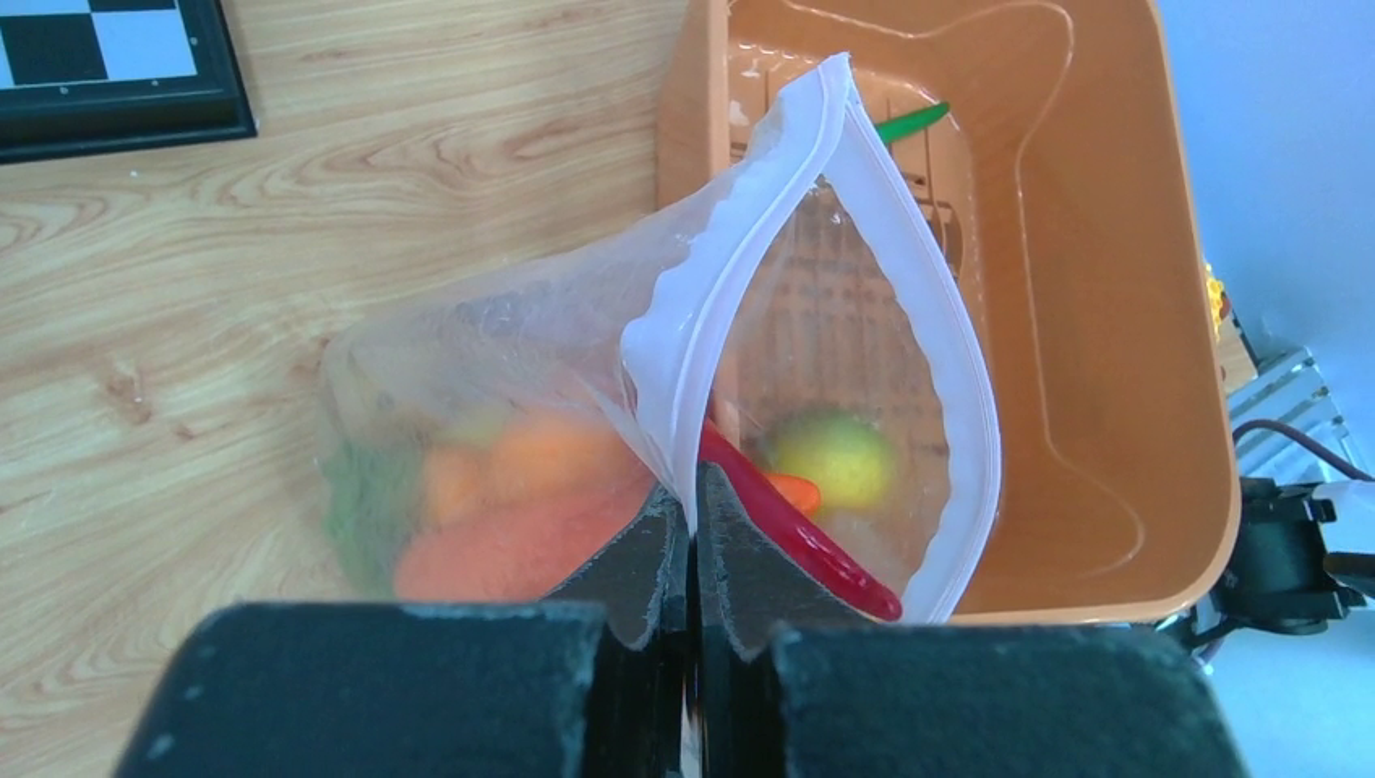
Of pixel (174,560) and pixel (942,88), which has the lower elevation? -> Pixel (174,560) is lower.
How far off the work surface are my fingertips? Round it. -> The tips are 26cm up.
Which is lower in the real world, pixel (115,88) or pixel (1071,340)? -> Pixel (115,88) is lower.
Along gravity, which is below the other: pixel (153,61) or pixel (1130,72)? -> Pixel (153,61) is lower.
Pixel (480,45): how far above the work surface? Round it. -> It's 0cm up.
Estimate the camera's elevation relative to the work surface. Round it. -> The camera is at 41cm.
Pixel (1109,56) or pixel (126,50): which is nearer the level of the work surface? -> Pixel (126,50) is lower.
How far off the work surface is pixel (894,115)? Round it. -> Its height is 2cm.
